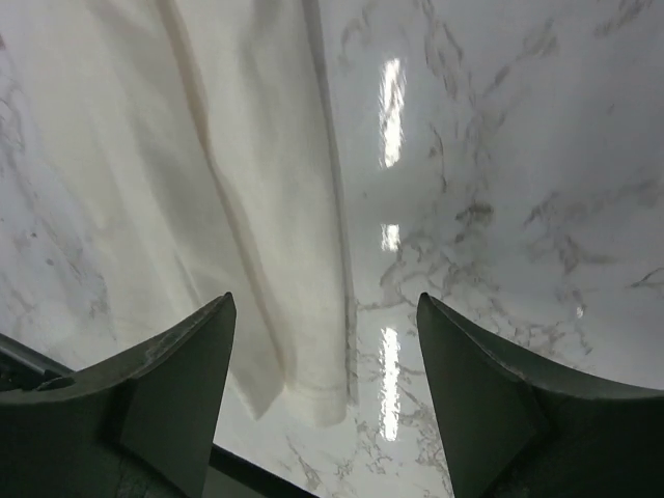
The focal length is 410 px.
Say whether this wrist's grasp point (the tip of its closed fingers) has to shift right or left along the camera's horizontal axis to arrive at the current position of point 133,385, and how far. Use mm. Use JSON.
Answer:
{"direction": "left", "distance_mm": 34}

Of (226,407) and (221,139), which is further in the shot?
(226,407)

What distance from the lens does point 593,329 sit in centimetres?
14.1

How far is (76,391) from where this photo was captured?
0.068m

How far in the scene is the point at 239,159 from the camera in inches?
7.27

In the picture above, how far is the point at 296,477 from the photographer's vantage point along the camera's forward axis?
28.9 cm

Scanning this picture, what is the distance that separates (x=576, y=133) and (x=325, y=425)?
19.9 centimetres

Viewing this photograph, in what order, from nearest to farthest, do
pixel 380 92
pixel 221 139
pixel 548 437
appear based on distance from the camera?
pixel 548 437, pixel 380 92, pixel 221 139

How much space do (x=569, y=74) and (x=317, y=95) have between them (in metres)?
0.083

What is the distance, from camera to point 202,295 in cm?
21.2

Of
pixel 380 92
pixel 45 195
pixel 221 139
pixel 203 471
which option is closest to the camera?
pixel 203 471

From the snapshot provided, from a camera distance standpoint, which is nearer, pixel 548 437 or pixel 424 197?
pixel 548 437

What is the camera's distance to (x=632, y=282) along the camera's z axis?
12.9cm

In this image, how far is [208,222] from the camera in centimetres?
20.3

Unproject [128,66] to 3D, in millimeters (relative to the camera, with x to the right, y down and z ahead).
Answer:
(-92, -83, 183)

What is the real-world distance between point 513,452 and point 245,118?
15.4cm

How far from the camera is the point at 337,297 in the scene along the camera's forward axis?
19.0 cm

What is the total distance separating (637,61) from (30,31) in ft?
0.900

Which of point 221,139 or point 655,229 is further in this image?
point 221,139

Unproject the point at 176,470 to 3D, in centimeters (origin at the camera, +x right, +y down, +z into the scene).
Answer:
(-3.5, 5.1, 9.3)

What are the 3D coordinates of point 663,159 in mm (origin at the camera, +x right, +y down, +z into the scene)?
(93, -25, 112)

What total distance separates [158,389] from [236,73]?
5.17 inches

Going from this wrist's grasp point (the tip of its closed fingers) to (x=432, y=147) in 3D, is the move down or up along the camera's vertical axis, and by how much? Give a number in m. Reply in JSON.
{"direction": "up", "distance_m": 0.056}

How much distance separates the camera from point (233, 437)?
1.008ft

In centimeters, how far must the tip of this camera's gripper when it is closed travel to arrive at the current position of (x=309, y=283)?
4.5

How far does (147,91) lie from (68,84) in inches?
2.83

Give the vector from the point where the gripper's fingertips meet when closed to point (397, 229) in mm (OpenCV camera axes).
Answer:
(29, -29, 13)
